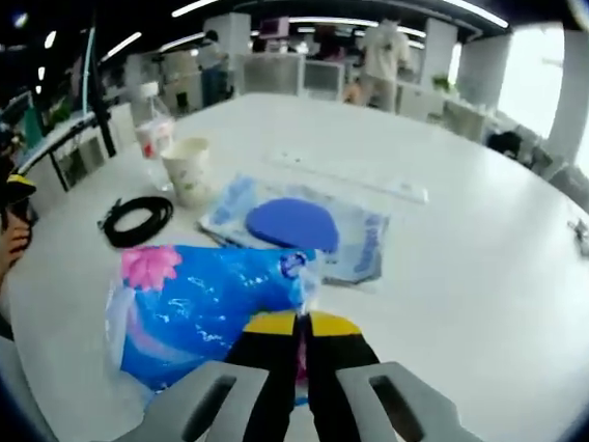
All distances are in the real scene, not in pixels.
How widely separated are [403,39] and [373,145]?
2.23 m

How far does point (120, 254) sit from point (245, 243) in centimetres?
17.2

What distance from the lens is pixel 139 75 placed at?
3114mm

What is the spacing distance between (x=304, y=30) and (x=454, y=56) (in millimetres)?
3467

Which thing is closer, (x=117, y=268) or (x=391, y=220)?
(x=117, y=268)

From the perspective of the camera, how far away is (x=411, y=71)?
3628 millimetres

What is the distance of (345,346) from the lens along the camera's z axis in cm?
7.4

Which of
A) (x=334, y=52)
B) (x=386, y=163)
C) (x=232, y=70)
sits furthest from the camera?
(x=232, y=70)

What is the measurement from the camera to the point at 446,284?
0.20 meters

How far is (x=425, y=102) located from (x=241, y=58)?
235.8cm

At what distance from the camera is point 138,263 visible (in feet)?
0.29

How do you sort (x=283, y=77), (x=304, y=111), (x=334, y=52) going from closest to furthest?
1. (x=304, y=111)
2. (x=283, y=77)
3. (x=334, y=52)

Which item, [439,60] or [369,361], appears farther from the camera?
[439,60]

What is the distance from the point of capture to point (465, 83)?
9.896 ft

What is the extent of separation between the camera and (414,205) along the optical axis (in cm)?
30.0

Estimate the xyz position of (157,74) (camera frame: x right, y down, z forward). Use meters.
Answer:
(-3.087, -3.233, 3.362)

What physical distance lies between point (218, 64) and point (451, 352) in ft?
12.24

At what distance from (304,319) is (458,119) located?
12.710 feet

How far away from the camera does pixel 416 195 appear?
0.32 meters

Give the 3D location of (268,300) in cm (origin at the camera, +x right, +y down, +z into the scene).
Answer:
(-1.3, 4.0, 10.6)

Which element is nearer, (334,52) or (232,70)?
(334,52)

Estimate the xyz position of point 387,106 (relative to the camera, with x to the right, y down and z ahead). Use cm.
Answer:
(102.9, -126.7, 204.9)

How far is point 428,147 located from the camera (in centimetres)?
48.6
